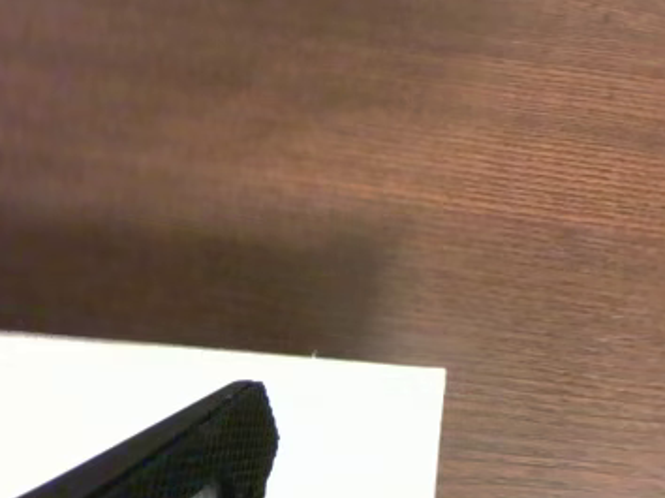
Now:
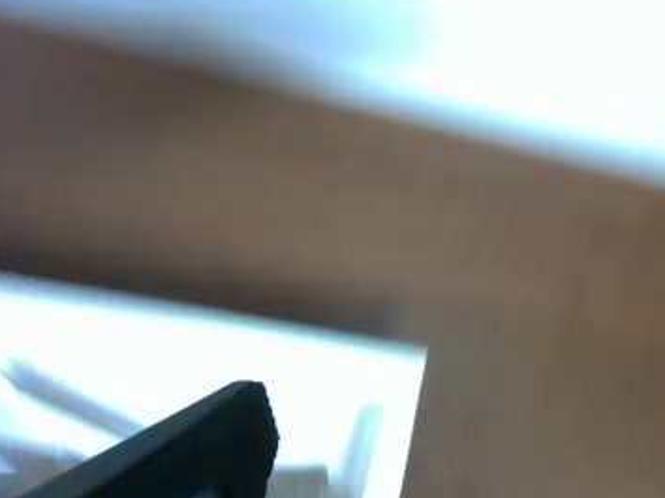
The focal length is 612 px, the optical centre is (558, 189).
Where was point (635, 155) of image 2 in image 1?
out of view
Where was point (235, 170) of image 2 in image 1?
[76, 19]
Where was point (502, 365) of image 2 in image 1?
[595, 333]
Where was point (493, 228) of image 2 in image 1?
[556, 85]
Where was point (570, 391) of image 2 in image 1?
out of view
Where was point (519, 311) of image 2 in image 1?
[616, 232]
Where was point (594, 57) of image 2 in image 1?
out of view
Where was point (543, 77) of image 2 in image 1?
out of view
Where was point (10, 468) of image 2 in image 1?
out of view
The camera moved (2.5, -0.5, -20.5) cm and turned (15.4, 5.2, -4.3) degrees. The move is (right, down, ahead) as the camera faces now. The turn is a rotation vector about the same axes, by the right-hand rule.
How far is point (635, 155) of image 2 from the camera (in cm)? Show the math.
In image 1: out of view, so can't triangulate
Depth by eye ≈ 51.2 cm
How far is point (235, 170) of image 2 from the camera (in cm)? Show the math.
In image 1: (76, 19)
Lens distortion: small
With the camera's turn undone = (76, 19) rotated by (-15.4, -5.2, 4.3) degrees = (14, 143)
Parallax in x = 14 - 235 = -221 px
Pixels from centre = 14 - 558 = -544 px
Depth = (focal length * move right - pixels from centre * move ahead) / parallax = (612 * 2.5 - (-544) * (-20.5)) / (-221) = (1530 - 11152) / (-221) = -9622 / (-221) = 43.5 cm
